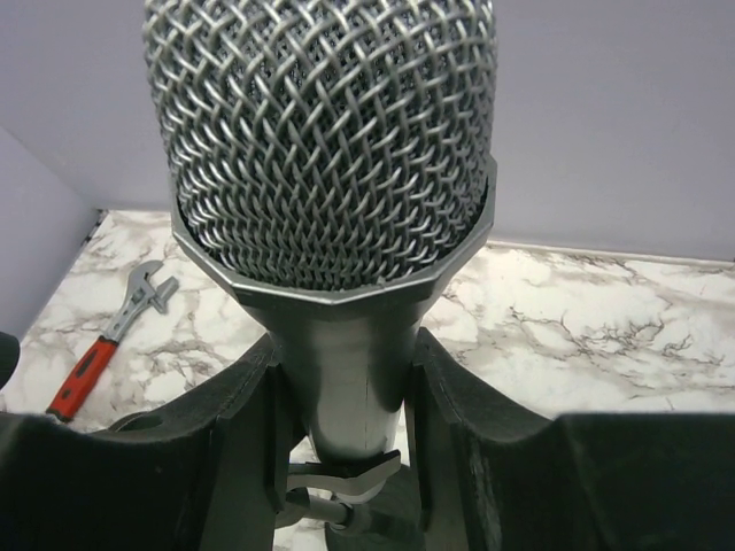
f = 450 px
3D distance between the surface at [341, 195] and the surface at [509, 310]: 0.463 m
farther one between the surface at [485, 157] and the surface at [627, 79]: The surface at [627, 79]
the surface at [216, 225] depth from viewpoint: 0.067 m
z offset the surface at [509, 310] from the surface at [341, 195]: 0.434 m
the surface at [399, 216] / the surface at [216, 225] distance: 0.027 m
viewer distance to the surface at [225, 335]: 0.557 m
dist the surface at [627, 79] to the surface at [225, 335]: 0.487 m
